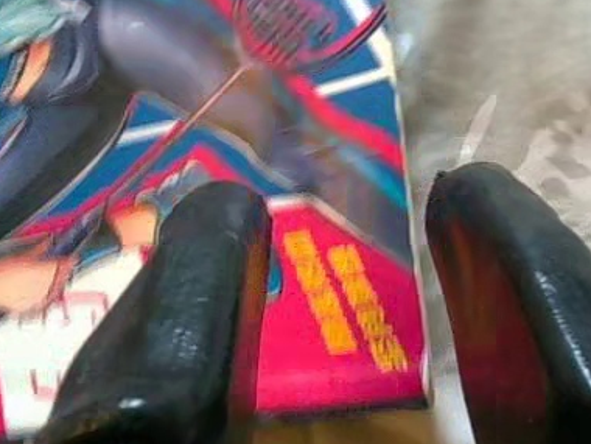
The depth of the spot at (x=212, y=318) is 6 centimeters.
The spot at (x=333, y=355) sits 14 centimeters from the camera.
Out of the spot at (x=472, y=391) and the spot at (x=97, y=30), closest to the camera is the spot at (x=472, y=391).
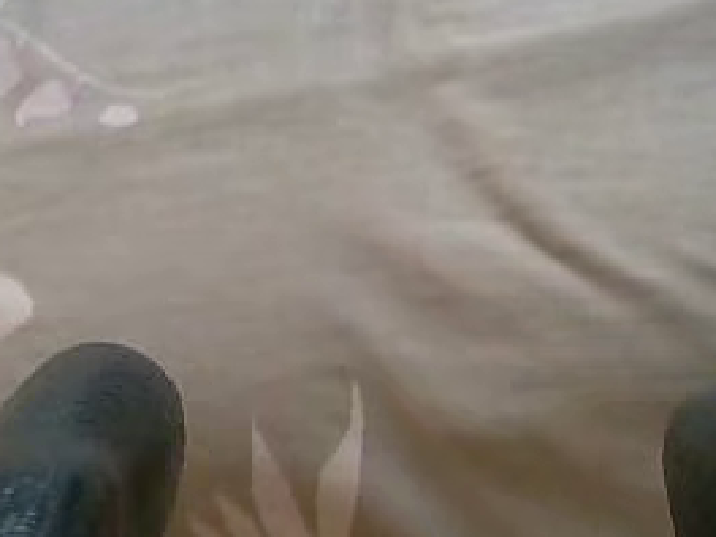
The depth of the spot at (x=421, y=296) is 28 centimeters.
The spot at (x=12, y=443) sits 8 centimeters from the camera.
Out of the spot at (x=703, y=527) and the spot at (x=269, y=223), closest to the camera is the spot at (x=703, y=527).
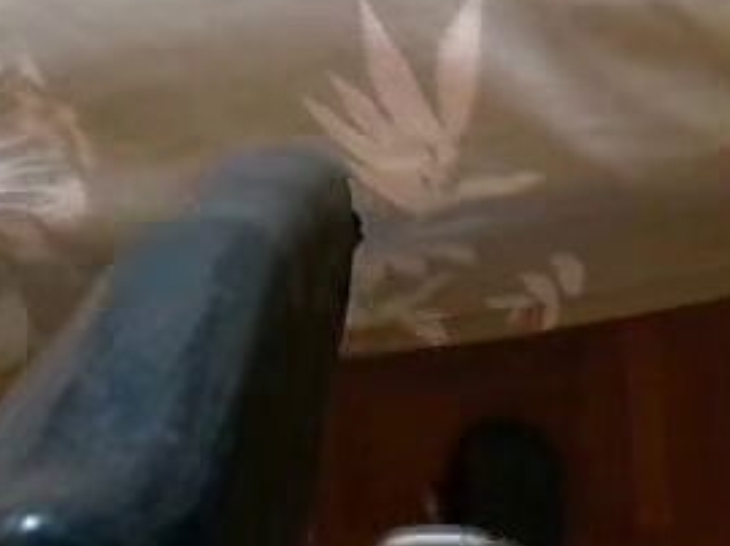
The depth of the spot at (x=528, y=209) is 28 centimeters.
The spot at (x=642, y=266) sits 30 centimeters from the camera.
Out of the spot at (x=493, y=239) and the spot at (x=206, y=423), closest to the camera is the spot at (x=206, y=423).
